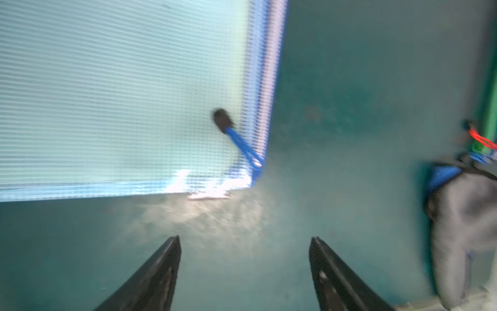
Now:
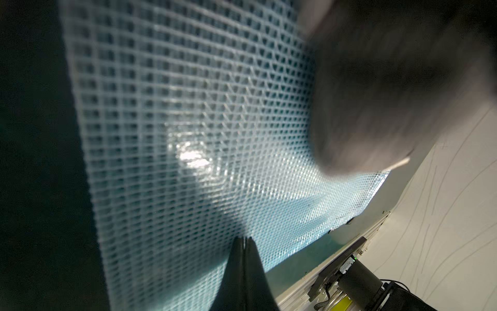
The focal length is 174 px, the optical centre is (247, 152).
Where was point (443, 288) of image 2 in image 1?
out of view
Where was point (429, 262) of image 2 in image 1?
out of view
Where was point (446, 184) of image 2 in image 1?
out of view
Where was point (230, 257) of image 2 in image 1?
moved
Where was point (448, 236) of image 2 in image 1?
out of view
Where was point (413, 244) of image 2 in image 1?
out of view
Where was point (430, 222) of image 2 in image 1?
out of view
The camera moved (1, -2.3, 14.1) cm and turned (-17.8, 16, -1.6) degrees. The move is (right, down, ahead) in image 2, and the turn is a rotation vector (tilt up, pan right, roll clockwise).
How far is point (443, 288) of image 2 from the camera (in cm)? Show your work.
In image 1: out of view, so can't triangulate
Depth ≈ 45.3 cm
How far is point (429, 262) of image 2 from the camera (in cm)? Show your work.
In image 1: out of view, so can't triangulate
Depth ≈ 47.5 cm
